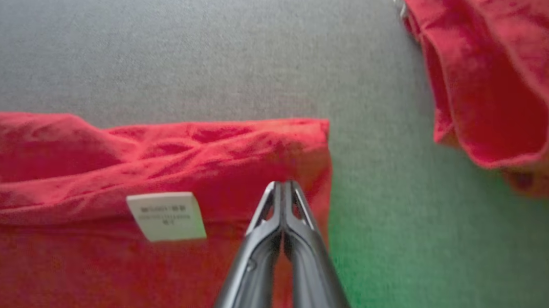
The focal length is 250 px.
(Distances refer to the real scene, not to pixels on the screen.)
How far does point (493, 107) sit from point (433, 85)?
0.103 feet

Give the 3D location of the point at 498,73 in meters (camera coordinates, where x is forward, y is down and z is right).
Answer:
(0.089, -0.030, 0.082)

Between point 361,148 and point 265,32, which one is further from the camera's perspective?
point 265,32

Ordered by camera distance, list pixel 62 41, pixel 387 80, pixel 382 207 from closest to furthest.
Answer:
pixel 382 207
pixel 387 80
pixel 62 41

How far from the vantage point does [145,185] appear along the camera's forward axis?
10.5cm

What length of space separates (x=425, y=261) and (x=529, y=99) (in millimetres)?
80

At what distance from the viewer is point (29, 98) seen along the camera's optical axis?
18.0 cm

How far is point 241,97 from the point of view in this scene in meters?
0.156

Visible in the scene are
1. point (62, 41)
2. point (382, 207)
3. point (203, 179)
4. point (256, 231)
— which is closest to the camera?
point (256, 231)

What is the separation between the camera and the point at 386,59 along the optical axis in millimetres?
154

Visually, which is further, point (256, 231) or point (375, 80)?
point (375, 80)

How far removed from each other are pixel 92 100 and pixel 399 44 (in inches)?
7.96

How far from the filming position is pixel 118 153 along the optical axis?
12.8 cm

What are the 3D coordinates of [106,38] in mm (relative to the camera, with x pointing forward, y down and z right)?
(191, -87, -125)

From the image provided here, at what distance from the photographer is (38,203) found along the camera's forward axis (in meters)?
0.116

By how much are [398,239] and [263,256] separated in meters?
0.083

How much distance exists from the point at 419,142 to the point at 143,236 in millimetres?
148

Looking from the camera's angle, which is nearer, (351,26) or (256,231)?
(256,231)

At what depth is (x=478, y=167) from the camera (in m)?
0.126

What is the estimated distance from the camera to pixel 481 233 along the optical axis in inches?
4.61

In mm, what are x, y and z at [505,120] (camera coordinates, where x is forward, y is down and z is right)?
(87, -12, 83)

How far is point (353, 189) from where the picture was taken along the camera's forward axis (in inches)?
5.11

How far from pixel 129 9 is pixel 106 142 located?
0.433 ft
